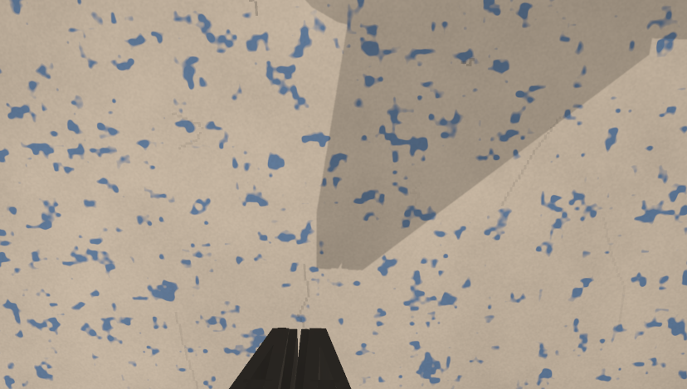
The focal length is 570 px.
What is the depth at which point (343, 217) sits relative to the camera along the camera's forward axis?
0.152 meters

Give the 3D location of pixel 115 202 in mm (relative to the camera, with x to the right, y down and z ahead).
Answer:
(-61, 2, 152)

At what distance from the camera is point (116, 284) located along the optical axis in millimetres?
160

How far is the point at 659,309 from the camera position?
158 millimetres

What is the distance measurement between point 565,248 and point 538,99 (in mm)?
41

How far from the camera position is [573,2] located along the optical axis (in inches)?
5.26

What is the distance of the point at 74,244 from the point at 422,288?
0.096 m

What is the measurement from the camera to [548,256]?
15.4 centimetres

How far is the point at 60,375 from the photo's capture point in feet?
0.557

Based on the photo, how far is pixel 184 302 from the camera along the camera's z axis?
161mm

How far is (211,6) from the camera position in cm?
13.6

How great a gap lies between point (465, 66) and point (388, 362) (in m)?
0.086

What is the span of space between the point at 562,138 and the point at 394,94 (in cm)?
4.4

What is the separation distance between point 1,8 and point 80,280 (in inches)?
2.88

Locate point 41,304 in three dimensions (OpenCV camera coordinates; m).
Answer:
(-0.086, 0.031, 0.162)

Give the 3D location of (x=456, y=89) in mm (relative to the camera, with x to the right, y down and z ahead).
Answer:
(28, -26, 140)

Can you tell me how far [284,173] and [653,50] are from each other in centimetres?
9.5

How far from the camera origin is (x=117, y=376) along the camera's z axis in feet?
0.556
